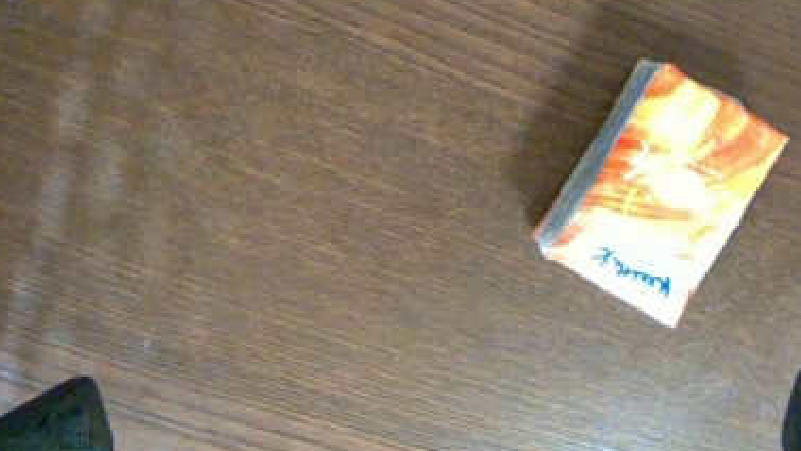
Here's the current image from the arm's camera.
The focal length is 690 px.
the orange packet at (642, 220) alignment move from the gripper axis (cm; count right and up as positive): (+6, -4)
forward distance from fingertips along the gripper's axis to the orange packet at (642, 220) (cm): 12
